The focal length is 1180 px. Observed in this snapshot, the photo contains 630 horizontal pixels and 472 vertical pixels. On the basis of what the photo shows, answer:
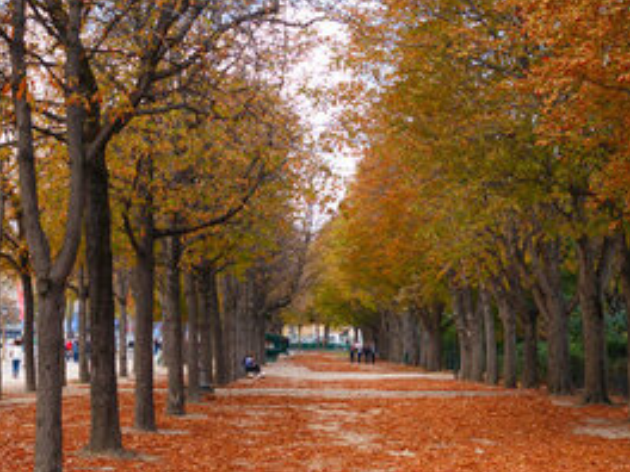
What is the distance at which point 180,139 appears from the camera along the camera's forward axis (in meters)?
23.5

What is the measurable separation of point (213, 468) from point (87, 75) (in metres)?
5.91

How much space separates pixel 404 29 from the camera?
2476 cm

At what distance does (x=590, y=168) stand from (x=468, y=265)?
16915mm

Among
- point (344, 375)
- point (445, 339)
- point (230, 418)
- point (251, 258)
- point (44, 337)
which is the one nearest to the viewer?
point (44, 337)

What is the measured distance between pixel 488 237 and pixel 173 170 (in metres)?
16.0

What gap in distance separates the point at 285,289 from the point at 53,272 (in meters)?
60.4

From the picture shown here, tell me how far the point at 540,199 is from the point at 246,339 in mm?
38513

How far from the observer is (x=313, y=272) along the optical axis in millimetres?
77951

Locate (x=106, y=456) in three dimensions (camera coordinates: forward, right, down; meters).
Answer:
(18.07, -3.22, 3.40)

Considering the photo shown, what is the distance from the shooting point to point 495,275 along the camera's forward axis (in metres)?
43.9

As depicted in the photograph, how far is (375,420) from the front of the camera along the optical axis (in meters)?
27.7

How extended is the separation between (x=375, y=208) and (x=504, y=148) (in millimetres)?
18924

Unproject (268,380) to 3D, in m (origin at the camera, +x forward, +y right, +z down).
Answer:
(55.93, -2.21, 6.88)

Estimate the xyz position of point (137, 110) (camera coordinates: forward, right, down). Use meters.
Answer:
(16.01, -2.38, -1.67)

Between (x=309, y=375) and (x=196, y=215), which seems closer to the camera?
(x=196, y=215)

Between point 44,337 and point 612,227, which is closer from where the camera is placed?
point 44,337

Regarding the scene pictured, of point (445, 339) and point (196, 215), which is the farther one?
point (445, 339)

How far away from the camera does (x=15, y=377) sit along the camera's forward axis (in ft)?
192

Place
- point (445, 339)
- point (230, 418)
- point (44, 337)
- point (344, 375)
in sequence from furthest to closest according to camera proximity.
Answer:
1. point (445, 339)
2. point (344, 375)
3. point (230, 418)
4. point (44, 337)

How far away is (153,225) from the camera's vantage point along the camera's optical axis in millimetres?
26076

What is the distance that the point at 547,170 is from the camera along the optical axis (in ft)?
79.5

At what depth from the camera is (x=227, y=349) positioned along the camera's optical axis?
50754mm
